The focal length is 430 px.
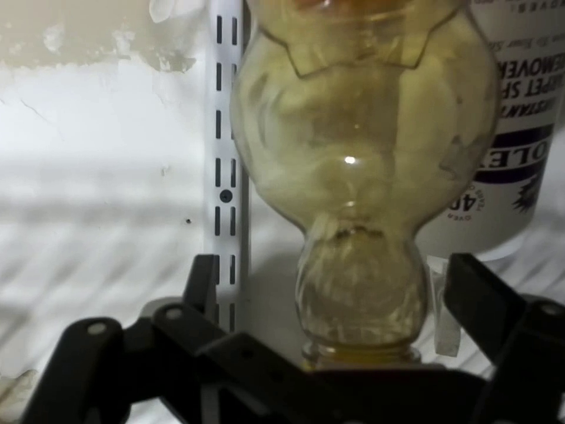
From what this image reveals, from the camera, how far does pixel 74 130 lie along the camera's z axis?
10.84 inches

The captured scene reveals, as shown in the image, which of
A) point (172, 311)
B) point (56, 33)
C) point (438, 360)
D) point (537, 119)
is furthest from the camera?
point (438, 360)

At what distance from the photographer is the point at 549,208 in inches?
14.76

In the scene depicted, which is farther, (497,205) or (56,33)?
(56,33)

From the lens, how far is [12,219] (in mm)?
264

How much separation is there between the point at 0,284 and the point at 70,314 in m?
0.047

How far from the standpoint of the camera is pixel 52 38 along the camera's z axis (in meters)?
0.273

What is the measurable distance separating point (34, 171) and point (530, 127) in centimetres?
28.3

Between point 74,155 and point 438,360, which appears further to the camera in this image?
point 438,360

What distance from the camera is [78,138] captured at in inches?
10.86

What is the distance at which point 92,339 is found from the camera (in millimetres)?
99

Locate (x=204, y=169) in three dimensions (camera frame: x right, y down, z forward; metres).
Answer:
(-0.054, -0.029, 0.294)

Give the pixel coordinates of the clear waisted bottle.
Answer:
(361, 130)

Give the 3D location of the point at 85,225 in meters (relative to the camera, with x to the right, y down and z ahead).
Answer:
(-0.130, 0.009, 0.275)

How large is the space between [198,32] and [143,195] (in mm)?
120

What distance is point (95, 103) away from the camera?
27.9cm

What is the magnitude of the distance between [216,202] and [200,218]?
0.055ft

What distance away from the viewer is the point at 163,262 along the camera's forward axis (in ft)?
0.938
